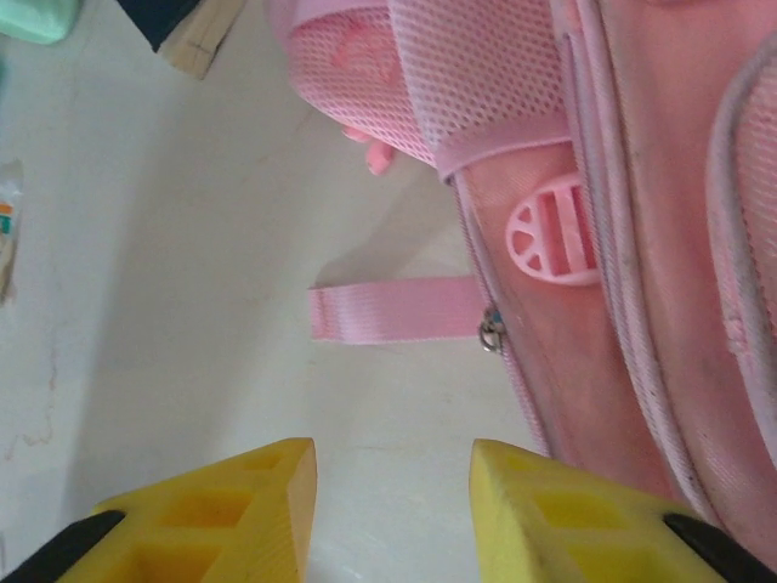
To put the backpack at x=607, y=243 where the loose pink strap at x=395, y=307 is, should it go right or left in the photo?

Left.

Would the fingertips end up beyond the loose pink strap at x=395, y=307 if the gripper moved forward exactly 3.2 inches?

No.

When the loose pink strap at x=395, y=307 is moved over to the backpack at x=607, y=243, does it end up farther from the camera or closer to it?

Closer.

